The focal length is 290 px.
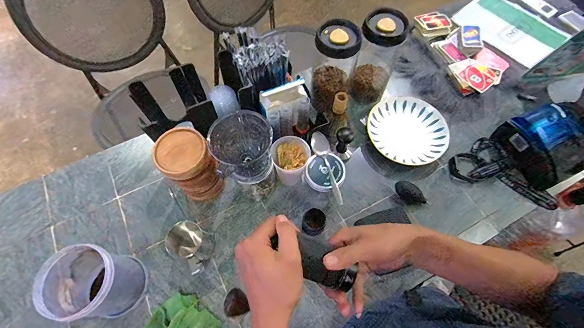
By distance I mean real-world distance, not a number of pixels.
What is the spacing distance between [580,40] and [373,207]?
2.340ft

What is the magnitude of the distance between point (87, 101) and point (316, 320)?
2341mm

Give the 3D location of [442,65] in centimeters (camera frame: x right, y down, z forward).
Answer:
(45.6, -29.8, 88.1)

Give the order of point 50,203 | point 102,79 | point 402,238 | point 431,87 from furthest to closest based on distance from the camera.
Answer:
1. point 102,79
2. point 431,87
3. point 50,203
4. point 402,238

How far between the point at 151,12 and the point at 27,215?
775 millimetres

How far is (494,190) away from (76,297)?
0.963m

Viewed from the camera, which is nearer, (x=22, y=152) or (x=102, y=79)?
(x=102, y=79)

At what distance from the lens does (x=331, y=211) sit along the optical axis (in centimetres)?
68.4

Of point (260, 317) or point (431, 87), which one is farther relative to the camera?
point (431, 87)

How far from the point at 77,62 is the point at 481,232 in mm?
1358

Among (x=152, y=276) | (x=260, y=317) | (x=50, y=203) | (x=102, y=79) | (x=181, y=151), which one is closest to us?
(x=260, y=317)

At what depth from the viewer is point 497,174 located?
736 mm

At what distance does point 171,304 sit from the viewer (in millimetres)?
579

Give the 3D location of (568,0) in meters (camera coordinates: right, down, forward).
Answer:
(0.979, -0.580, 1.029)

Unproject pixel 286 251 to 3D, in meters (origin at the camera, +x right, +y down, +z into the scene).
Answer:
(-0.006, 0.102, 0.339)

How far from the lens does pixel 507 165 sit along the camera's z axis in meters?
0.737

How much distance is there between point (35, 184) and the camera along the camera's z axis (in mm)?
726

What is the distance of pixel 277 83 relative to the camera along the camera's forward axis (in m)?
0.684

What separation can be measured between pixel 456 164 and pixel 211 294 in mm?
659

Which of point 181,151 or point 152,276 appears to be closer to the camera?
point 181,151

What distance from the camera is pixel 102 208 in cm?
69.0

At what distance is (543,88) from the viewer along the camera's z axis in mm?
870

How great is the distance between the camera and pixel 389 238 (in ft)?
1.265
